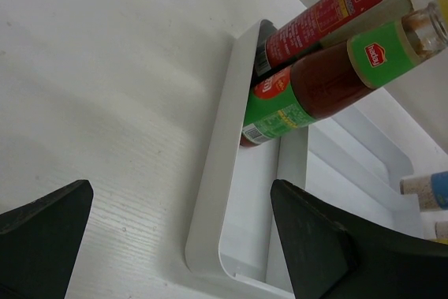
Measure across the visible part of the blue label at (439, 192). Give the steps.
Actual size ≈ 5.0 cm
Opposite edges: (439, 173), (439, 205)
Apparent size = 205 − 173 = 32 px
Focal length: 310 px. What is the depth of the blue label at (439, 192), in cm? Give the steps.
Distance = focal length × actual size ÷ apparent size = 310 × 5.0 ÷ 32 = 48.4 cm
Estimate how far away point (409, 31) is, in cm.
18.7
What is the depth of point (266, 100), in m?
0.261
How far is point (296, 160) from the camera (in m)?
0.312
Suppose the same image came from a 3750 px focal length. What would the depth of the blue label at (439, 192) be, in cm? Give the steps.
Distance = focal length × actual size ÷ apparent size = 3750 × 5.0 ÷ 32 = 585.9 cm
